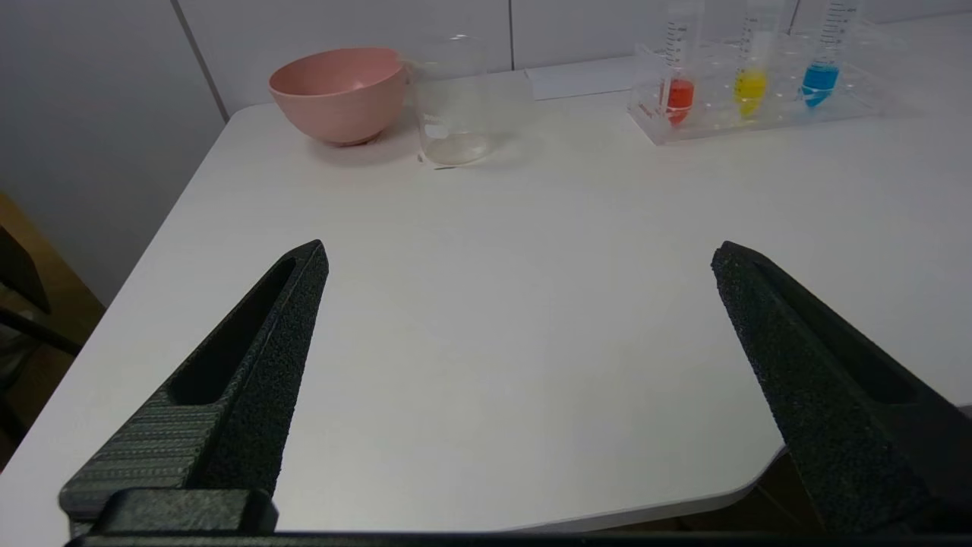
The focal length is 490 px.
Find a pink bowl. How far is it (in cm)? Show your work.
Location: (342, 109)
Opposite edges: (280, 107), (404, 87)
Apparent size = √((404 - 280)² + (107 - 87)²) = 126 px
True size ≈ 12.7 cm
Depth = focal length × true size / apparent size = 490 × 12.7 / 126 = 49.4 cm
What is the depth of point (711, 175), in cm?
43.5
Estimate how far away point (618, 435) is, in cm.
26.9
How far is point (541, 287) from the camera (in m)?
0.36
